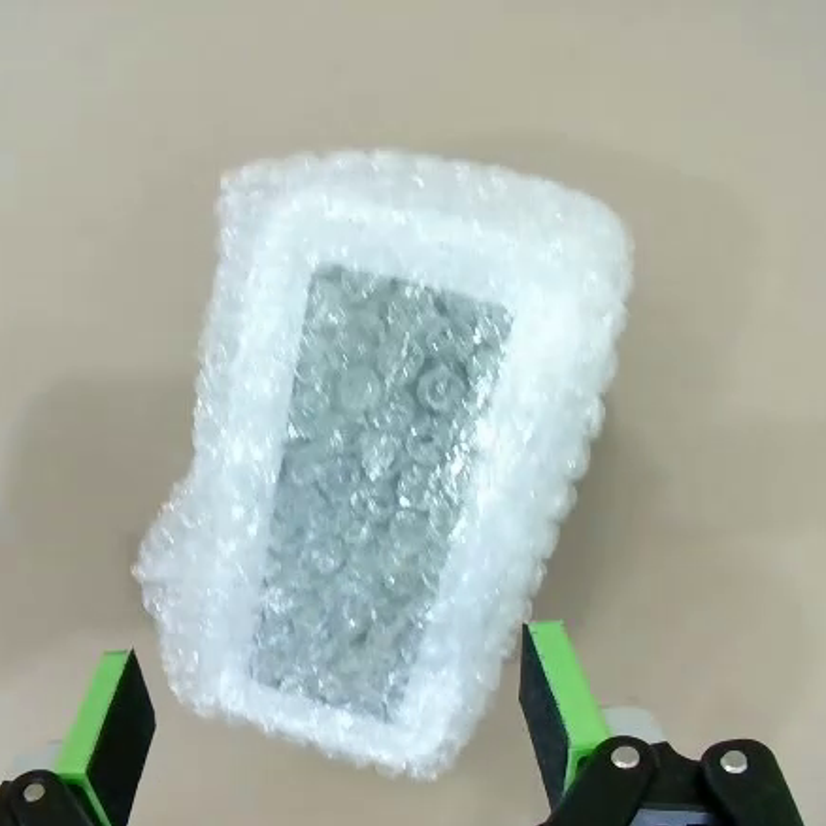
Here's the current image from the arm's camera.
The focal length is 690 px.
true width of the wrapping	8.7 cm.
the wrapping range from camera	13.0 cm.
